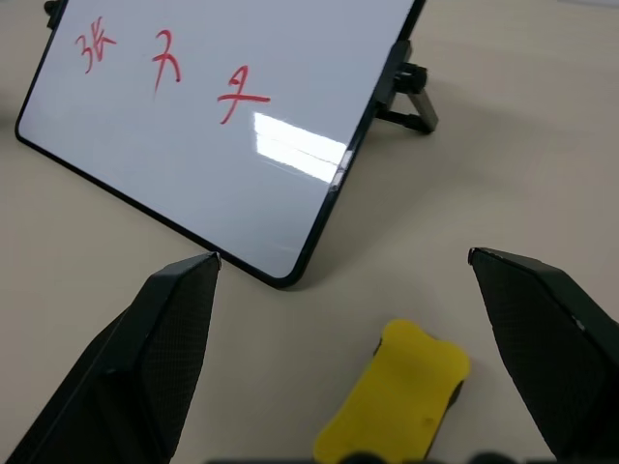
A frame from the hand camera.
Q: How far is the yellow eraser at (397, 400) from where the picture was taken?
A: About 0.147m.
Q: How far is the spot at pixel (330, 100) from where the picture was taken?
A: About 0.187m.
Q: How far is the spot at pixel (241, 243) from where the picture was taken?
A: About 0.203m.
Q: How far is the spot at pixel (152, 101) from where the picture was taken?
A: About 0.233m.
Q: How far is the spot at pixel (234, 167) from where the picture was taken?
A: About 0.207m.
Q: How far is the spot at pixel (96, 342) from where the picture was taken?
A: About 0.064m.
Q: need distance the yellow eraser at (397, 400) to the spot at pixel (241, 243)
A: About 0.108m.
